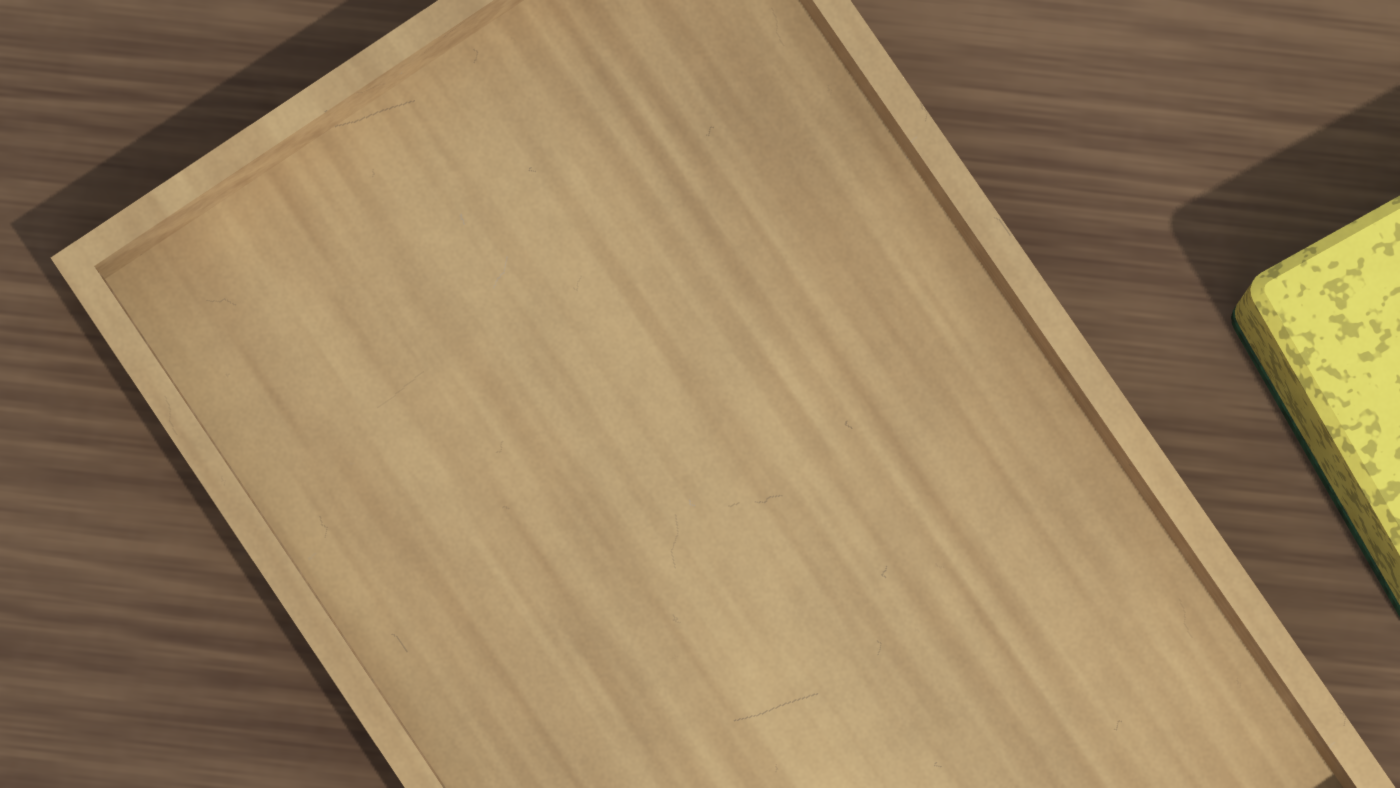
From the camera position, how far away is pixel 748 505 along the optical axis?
0.866m

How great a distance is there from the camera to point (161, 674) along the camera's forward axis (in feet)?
2.843

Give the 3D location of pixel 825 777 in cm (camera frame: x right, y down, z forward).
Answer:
(2.1, 6.3, 86.0)

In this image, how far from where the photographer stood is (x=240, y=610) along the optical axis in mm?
868

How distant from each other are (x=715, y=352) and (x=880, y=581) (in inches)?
1.85

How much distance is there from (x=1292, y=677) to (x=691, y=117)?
0.137 meters

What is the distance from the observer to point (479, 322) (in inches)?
34.25

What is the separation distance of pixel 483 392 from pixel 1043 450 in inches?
3.68

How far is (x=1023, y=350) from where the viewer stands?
0.869 m

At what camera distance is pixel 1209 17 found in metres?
0.878

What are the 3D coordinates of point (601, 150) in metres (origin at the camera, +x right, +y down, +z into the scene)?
(-0.016, -0.041, 0.873)

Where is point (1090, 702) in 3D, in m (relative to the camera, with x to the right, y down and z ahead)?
(0.064, 0.051, 0.862)

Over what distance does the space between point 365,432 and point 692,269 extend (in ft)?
0.199

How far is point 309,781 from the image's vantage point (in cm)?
86.4

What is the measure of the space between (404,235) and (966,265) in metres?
0.094

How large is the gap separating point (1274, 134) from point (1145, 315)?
0.124 feet

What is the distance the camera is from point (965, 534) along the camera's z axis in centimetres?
86.5

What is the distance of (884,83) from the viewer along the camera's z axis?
0.859 m
